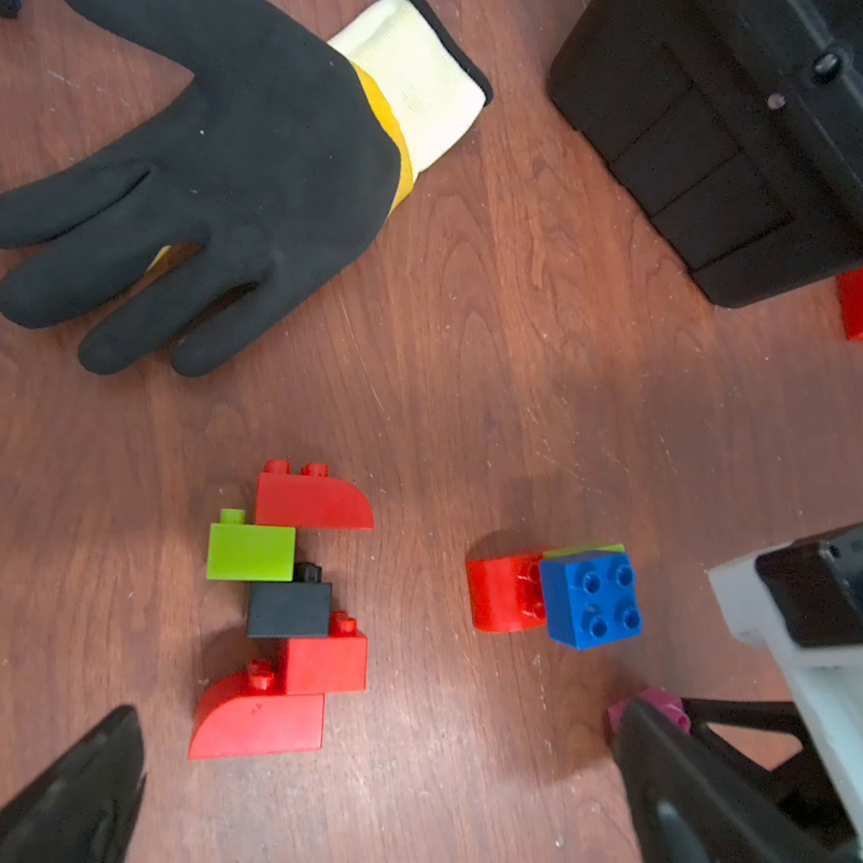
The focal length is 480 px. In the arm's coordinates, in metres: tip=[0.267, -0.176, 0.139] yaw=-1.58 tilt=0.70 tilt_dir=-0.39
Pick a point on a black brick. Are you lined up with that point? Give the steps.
Black brick: pixel (288, 610)
Going straight down, the gripper lands at: (310, 626)
Offset right in the picture ≈ -0.008 m
Offset up in the picture ≈ 0.006 m
Picture right, in the arm's axes = (cos(yaw), sin(yaw)) = (cos(-1.58), sin(-1.58)) = (-0.009, -1.000)
Picture up, in the arm's axes = (-sin(yaw), cos(yaw)) = (1.000, -0.009)
Move = offset right × picture right + offset up × picture up = -0.008 × (-0.009, -1.000) + 0.006 × (1.000, -0.009) = (0.006, 0.008) m
Goal = tip + move = (0.267, -0.176) + (0.006, 0.008) = (0.273, -0.168) m
Length of the move = √(0.006² + 0.008²) = 0.010 m
Lined up (within 0.02 m)? 0.010 < 0.02, so yes
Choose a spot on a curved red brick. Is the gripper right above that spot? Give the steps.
Curved red brick: pixel (315, 504)
Going straight down, the gripper lands at: (310, 626)
Offset right in the picture ≈ 0.001 m
Offset up in the picture ≈ 0.043 m
Picture right, in the arm's axes = (cos(yaw), sin(yaw)) = (cos(-1.58), sin(-1.58)) = (-0.009, -1.000)
Picture up, in the arm's axes = (-sin(yaw), cos(yaw)) = (1.000, -0.009)
Move = offset right × picture right + offset up × picture up = 0.001 × (-0.009, -1.000) + 0.043 × (1.000, -0.009) = (0.043, -0.001) m
Goal = tip + move = (0.267, -0.176) + (0.043, -0.001) = (0.310, -0.177) m
Length of the move = √(0.043² + (-0.001)²) = 0.043 m
Lined up (within 0.02 m)? 0.043 ≥ 0.02, so no
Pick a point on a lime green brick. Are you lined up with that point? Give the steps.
Lime green brick: pixel (250, 553)
Going straight down, the gripper lands at: (310, 626)
Offset right in the picture ≈ -0.023 m
Offset up in the picture ≈ 0.026 m
Picture right, in the arm's axes = (cos(yaw), sin(yaw)) = (cos(-1.58), sin(-1.58)) = (-0.009, -1.000)
Picture up, in the arm's axes = (-sin(yaw), cos(yaw)) = (1.000, -0.009)
Move = offset right × picture right + offset up × picture up = -0.023 × (-0.009, -1.000) + 0.026 × (1.000, -0.009) = (0.026, 0.023) m
Goal = tip + move = (0.267, -0.176) + (0.026, 0.023) = (0.293, -0.153) m
Length of the move = √(0.026² + 0.023²) = 0.035 m
Lined up (within 0.02 m)? 0.035 ≥ 0.02, so no
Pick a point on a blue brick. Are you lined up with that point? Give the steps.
Blue brick: pixel (591, 599)
Going straight down, the gripper lands at: (310, 626)
Offset right in the picture ≈ 0.108 m
Offset up in the picture ≈ 0.008 m
Picture right, in the arm's axes = (cos(yaw), sin(yaw)) = (cos(-1.58), sin(-1.58)) = (-0.009, -1.000)
Picture up, in the arm's axes = (-sin(yaw), cos(yaw)) = (1.000, -0.009)
Move = offset right × picture right + offset up × picture up = 0.108 × (-0.009, -1.000) + 0.008 × (1.000, -0.009) = (0.007, -0.108) m
Goal = tip + move = (0.267, -0.176) + (0.007, -0.108) = (0.274, -0.284) m
Length of the move = √(0.007² + (-0.108)²) = 0.108 m
Lined up (within 0.02 m)? 0.108 ≥ 0.02, so no
